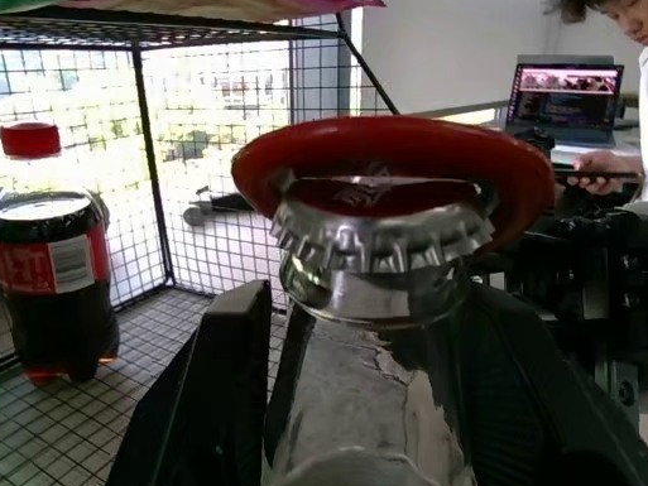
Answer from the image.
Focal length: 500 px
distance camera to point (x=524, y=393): 6.5 centimeters
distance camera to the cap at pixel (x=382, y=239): 6.8 centimeters
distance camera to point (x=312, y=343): 8.1 centimeters
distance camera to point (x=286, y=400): 8.3 centimeters
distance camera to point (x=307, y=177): 7.6 centimeters
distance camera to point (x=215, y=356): 7.5 centimeters
